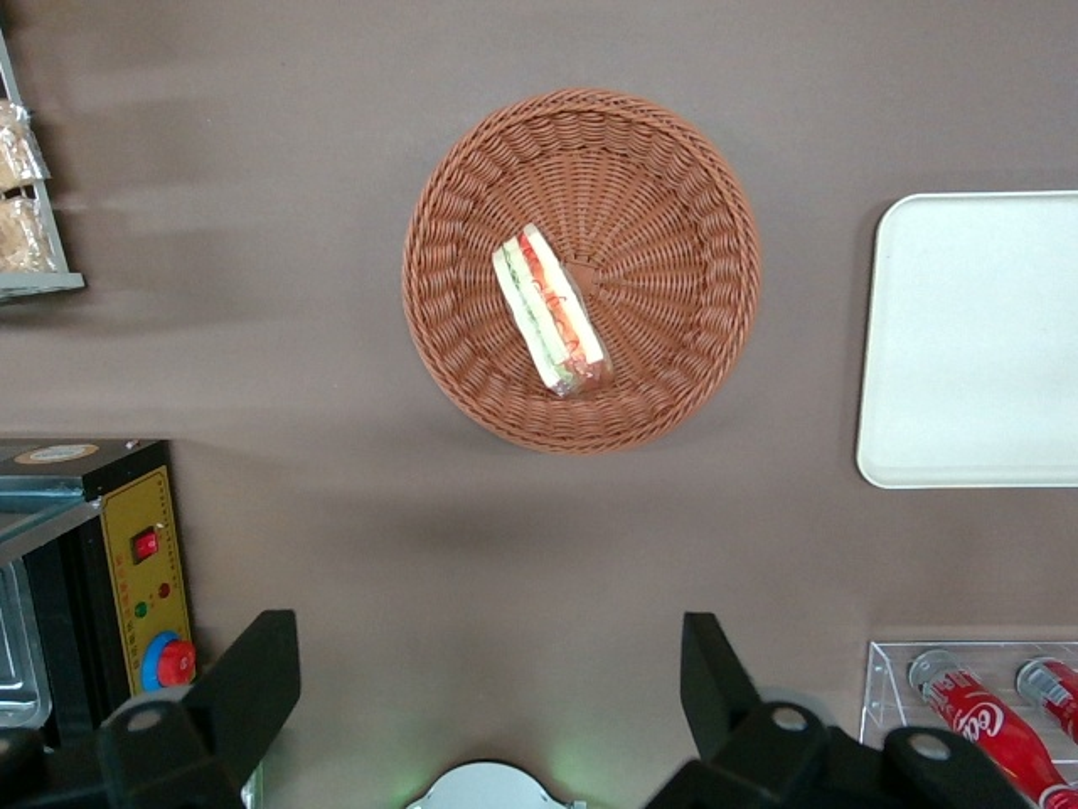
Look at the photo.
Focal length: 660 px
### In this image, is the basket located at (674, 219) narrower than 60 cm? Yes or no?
Yes.

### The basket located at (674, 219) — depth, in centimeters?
56.1 cm.

